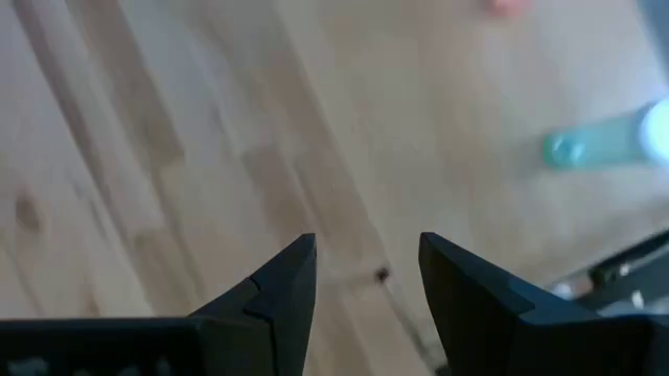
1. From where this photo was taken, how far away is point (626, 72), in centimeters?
About 19.7 centimeters.
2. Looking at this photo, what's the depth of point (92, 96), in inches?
I'd say 12.3 inches.
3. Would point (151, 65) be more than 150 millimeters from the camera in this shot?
Yes.
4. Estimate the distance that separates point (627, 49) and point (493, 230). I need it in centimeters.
13.3 centimeters
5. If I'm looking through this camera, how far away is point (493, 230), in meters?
It's about 0.192 meters away.
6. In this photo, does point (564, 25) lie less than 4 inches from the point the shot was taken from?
No.
